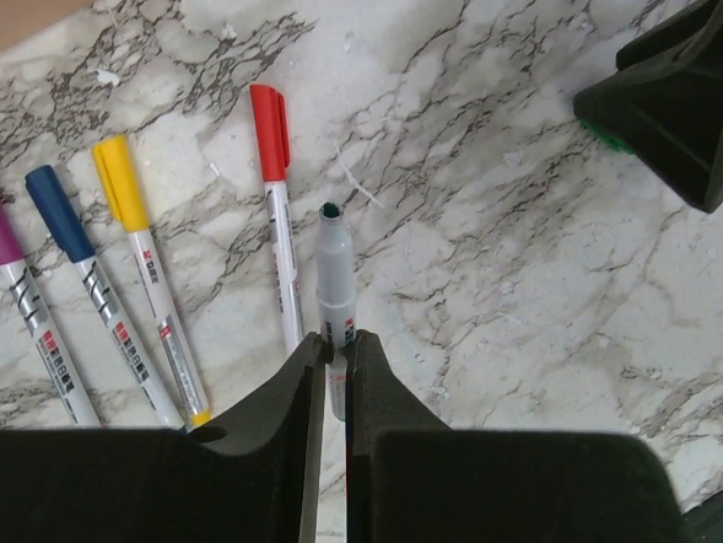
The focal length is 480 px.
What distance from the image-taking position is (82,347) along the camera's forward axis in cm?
22.8

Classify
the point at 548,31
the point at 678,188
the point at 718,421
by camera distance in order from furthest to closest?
the point at 718,421 → the point at 548,31 → the point at 678,188

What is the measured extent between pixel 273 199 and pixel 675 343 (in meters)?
0.254

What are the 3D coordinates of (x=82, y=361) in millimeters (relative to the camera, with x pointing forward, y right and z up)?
(229, -134, -43)

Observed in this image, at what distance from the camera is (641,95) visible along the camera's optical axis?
19.1 centimetres

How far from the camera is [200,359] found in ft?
0.785

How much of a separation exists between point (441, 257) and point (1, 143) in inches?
8.10

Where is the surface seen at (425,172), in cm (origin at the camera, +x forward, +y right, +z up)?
(24.0, 3.2, 4.9)

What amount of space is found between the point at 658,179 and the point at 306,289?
202 mm

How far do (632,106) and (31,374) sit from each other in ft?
0.969

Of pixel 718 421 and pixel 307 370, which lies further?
pixel 718 421

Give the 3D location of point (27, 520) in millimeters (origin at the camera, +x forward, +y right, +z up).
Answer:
(31, -22, -16)

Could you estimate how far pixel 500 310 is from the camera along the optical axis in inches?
10.36

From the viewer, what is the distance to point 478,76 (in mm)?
235

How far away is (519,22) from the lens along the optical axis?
0.234 metres

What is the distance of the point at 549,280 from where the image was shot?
265 millimetres

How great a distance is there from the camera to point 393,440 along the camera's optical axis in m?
0.035

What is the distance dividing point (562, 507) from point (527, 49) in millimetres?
250

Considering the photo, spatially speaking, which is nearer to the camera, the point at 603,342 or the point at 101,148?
the point at 101,148

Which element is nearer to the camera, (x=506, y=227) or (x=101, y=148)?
(x=101, y=148)

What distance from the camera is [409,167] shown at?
238mm

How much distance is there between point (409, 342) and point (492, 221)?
77 millimetres

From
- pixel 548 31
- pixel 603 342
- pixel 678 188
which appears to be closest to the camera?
pixel 678 188
